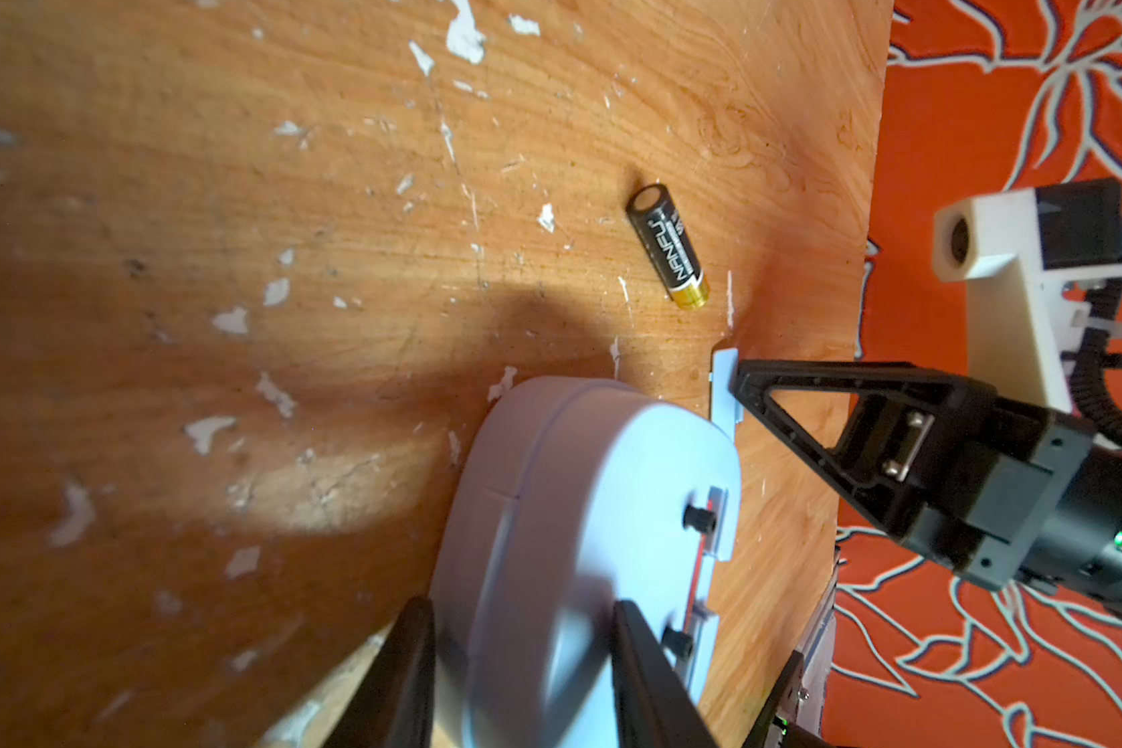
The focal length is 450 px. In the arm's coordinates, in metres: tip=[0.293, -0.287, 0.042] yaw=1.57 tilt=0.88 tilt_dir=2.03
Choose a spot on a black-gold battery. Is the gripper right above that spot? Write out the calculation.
Black-gold battery: pixel (667, 256)
Spot straight below the gripper: (533, 623)
Error right in the picture ~ 0.084 m
Error up in the picture ~ 0.079 m
Picture right, in the arm's axes = (cos(yaw), sin(yaw)) = (cos(1.57), sin(1.57)) = (0.001, 1.000)
Picture up, in the arm's axes = (-sin(yaw), cos(yaw)) = (-1.000, 0.001)
Move = error right * picture right + error up * picture up = 0.084 * (0.001, 1.000) + 0.079 * (-1.000, 0.001) = (-0.079, 0.084) m
Target = tip + move = (0.293, -0.287) + (-0.079, 0.084) = (0.214, -0.203) m
Distance to move = sqrt((-0.079)**2 + 0.084**2) = 0.115 m
Lined up (within 0.02 m)? 0.115 >= 0.02, so no
